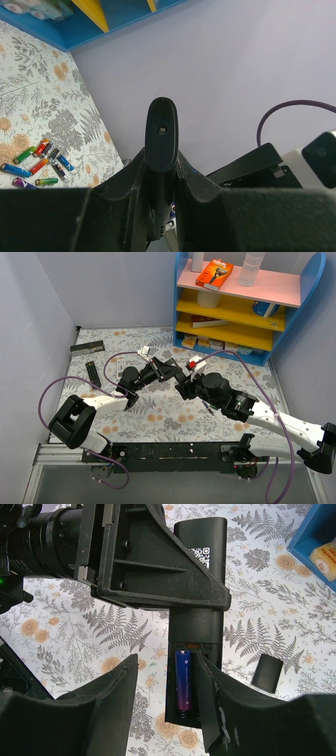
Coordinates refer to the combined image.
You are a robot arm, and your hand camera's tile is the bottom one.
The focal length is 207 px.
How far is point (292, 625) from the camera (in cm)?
39.2
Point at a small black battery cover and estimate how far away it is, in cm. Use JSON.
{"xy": [268, 673], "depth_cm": 35.7}
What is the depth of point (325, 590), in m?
0.41
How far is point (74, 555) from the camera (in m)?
0.16
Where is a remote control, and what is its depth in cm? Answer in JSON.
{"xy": [195, 626], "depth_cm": 14.3}
